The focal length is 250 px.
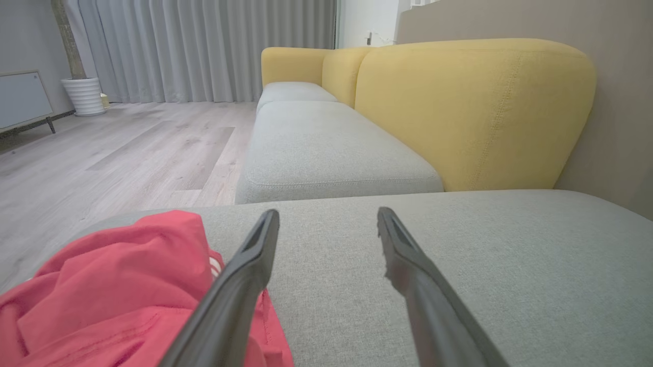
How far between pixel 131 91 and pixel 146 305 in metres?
4.098

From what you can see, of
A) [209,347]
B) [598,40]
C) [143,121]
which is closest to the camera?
[209,347]

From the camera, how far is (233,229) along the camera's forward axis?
1.212 ft

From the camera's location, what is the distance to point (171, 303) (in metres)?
0.171

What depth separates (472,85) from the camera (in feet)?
2.050

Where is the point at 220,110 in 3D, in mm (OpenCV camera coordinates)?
(-1235, -976, 2876)

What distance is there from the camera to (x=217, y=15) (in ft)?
9.643

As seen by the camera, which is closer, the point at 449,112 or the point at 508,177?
the point at 508,177

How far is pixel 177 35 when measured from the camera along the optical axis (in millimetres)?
2973

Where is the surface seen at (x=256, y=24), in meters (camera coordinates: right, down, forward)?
(-0.880, -2.145, 3.073)

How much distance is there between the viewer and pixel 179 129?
2161 mm

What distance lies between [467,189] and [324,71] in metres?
2.163

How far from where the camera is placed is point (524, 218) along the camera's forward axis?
414mm

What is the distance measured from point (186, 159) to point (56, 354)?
5.401 ft

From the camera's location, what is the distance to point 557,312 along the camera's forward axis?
25.1 cm

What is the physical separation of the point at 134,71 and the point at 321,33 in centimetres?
244.4

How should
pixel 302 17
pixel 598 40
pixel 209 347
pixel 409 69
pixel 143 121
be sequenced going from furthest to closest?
pixel 302 17 → pixel 143 121 → pixel 409 69 → pixel 598 40 → pixel 209 347

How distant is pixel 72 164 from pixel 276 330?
1936mm

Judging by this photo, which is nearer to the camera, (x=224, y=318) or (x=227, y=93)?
(x=224, y=318)

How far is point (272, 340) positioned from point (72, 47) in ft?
11.792

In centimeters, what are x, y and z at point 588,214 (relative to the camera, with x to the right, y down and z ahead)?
(49.0, 3.8, 44.2)

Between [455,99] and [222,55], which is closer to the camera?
[455,99]

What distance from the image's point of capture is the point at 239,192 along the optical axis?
0.631 m
